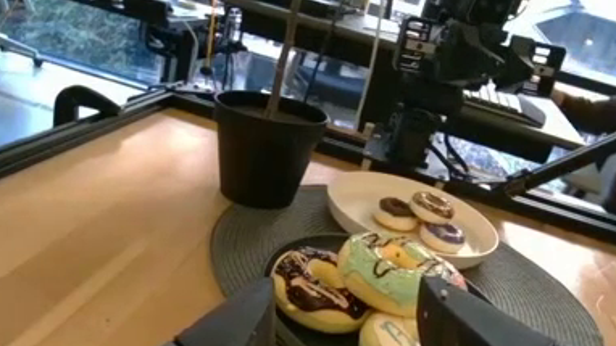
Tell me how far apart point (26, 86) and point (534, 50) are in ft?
11.311

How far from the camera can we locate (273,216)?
54.5cm

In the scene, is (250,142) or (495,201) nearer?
(250,142)

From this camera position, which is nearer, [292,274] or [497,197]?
[292,274]

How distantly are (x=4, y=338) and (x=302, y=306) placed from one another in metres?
0.186

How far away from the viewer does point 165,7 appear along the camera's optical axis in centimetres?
195.7

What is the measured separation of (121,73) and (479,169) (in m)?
3.331

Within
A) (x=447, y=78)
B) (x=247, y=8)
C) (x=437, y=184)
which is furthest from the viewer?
(x=247, y=8)

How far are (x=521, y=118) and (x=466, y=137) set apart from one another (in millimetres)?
106

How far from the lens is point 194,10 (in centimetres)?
214.9

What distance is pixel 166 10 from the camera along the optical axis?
195.7 cm

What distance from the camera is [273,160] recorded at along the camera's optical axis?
0.522m

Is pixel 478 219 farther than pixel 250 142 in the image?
Yes

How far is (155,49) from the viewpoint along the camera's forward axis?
3.363m

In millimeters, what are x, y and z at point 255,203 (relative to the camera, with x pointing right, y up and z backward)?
(-55, -33, -549)

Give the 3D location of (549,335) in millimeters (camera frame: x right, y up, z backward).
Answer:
(213, -144, -451)

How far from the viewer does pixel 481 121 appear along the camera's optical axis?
1.025 m

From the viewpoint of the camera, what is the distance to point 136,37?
11.766ft

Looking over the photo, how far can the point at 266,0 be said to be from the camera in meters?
1.164

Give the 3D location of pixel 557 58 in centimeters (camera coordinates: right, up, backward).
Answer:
(27.6, 12.6, -59.0)

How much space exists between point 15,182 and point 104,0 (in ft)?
5.624

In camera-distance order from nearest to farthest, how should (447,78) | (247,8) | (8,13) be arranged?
1. (447,78)
2. (247,8)
3. (8,13)

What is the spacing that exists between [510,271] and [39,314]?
0.451 m
